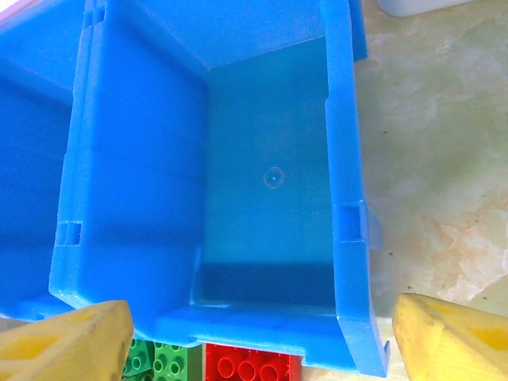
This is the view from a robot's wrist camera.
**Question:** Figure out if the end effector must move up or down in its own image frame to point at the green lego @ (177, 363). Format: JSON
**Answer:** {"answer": "down"}

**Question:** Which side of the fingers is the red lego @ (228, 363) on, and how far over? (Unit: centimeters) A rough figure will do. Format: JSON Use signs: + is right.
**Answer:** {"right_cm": -2}

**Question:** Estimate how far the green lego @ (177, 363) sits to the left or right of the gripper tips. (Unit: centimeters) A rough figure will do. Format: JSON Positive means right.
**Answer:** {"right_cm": -6}

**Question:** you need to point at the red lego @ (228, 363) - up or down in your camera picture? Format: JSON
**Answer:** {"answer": "down"}

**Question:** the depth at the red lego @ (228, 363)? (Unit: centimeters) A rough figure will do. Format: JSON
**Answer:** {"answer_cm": 21}

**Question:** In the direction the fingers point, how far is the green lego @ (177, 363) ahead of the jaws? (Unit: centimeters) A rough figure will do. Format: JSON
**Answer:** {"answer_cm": 8}

